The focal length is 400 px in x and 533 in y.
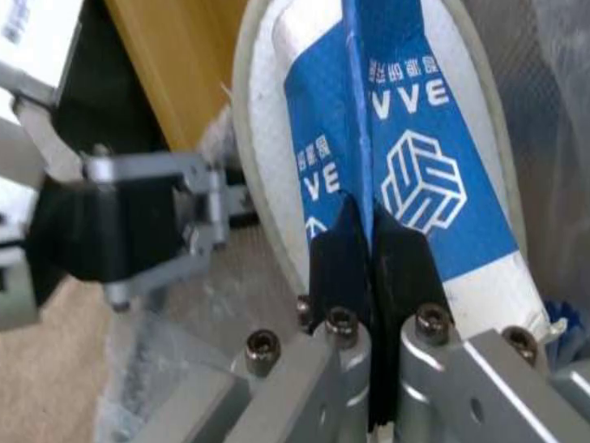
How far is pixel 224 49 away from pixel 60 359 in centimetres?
49.9

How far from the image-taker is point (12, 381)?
71.1 cm

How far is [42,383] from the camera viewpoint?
68.5 cm

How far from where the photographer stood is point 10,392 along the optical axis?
0.696m

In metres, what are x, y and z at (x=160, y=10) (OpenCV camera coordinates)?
(-0.152, -0.179, 0.456)

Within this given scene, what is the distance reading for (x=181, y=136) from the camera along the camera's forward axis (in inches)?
19.84

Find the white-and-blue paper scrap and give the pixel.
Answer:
(406,183)

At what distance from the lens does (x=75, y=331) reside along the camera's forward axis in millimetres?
733

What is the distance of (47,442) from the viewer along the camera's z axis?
1.994ft

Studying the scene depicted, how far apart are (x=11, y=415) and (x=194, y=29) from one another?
558 mm

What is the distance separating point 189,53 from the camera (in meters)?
0.492

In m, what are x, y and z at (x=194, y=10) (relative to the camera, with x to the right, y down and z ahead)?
(-0.121, -0.192, 0.489)

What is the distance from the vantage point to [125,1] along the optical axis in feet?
1.396
